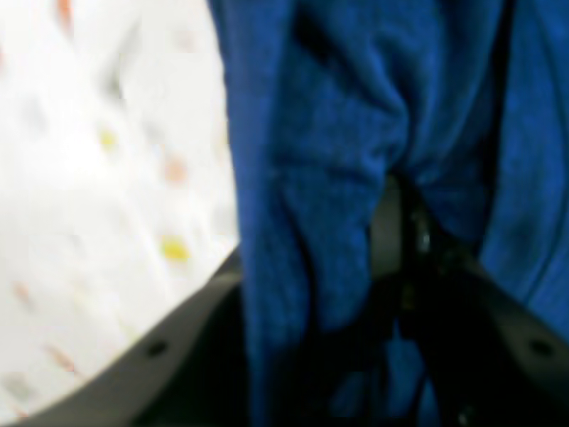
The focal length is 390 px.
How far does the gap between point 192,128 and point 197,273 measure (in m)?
0.049

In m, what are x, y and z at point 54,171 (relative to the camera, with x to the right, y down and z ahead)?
(-0.072, -0.013, 0.139)

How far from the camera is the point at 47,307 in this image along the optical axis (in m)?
0.153

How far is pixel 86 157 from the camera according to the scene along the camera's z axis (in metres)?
0.135

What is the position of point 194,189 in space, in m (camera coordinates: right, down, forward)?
(-0.029, -0.008, 0.134)

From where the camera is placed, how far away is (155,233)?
0.139m

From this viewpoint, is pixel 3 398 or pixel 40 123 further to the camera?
pixel 3 398

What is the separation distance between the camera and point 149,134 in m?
0.131

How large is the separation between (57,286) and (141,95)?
0.243 ft

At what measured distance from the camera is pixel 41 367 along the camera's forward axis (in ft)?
0.525

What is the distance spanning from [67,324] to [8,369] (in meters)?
0.033

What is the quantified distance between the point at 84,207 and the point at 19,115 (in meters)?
0.033

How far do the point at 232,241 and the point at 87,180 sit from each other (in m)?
0.050

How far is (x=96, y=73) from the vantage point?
0.422 feet

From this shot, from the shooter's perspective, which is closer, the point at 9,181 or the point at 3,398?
the point at 9,181

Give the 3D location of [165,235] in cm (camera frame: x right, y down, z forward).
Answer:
(-3.9, 0.8, 13.9)

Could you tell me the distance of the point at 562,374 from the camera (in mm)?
53

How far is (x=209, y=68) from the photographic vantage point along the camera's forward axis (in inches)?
4.88

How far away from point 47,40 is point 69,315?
3.59 inches

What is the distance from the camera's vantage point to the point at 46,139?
5.37 inches
